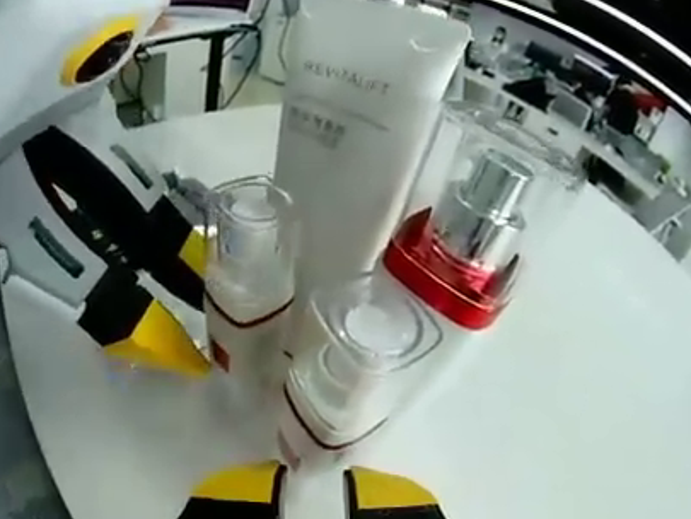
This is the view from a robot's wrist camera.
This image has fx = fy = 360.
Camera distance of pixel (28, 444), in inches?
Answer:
4.6 inches
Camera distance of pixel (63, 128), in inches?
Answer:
4.0 inches
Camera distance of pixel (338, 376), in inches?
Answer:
3.3 inches
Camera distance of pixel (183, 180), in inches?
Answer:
12.9 inches
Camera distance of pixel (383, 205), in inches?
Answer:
4.5 inches
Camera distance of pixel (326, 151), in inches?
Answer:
4.5 inches
